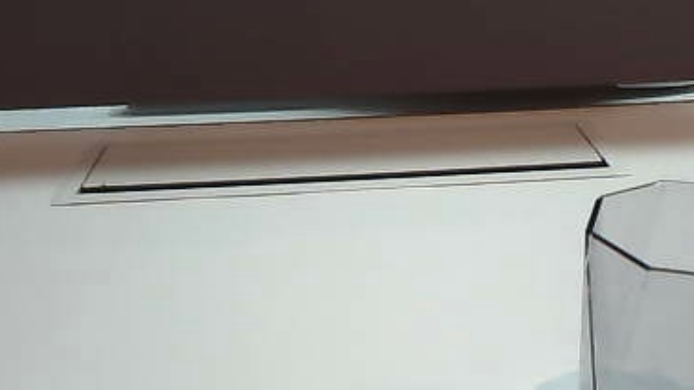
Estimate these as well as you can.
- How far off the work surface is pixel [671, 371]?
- Its height is 6.5 cm.
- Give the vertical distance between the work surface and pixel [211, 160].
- It's 0.0 cm up.
